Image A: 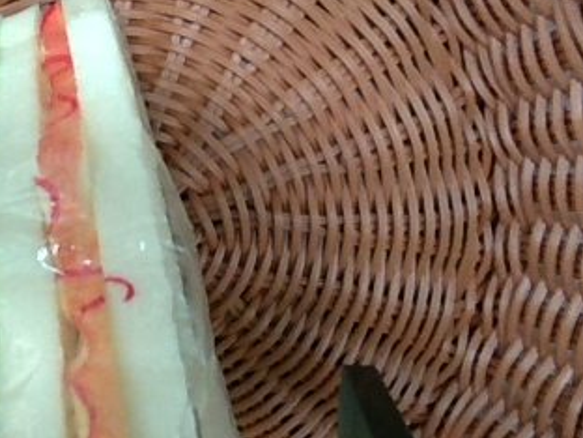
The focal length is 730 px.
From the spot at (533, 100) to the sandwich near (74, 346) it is 13.7 centimetres.
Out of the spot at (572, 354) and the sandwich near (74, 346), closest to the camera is the sandwich near (74, 346).
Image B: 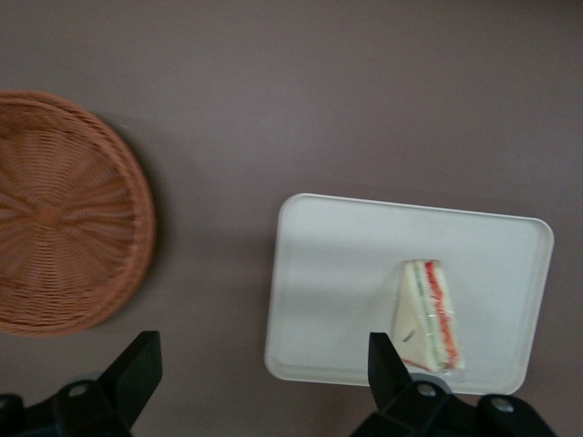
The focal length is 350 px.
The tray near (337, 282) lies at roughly 48.7 centimetres from the camera.
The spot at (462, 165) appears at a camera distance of 47.2 centimetres.
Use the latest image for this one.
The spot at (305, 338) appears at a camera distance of 49.7 centimetres.
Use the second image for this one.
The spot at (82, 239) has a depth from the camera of 45.9 centimetres.
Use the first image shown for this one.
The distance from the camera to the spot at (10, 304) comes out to 14.4 centimetres.
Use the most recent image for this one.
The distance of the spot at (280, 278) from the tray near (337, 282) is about 7.9 centimetres.
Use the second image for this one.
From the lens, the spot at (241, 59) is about 44.7 centimetres away.
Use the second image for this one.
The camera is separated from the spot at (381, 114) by 46.1 centimetres.
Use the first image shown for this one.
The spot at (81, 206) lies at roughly 15.2 centimetres from the camera.
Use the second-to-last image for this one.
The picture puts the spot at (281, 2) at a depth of 20.4 centimetres.
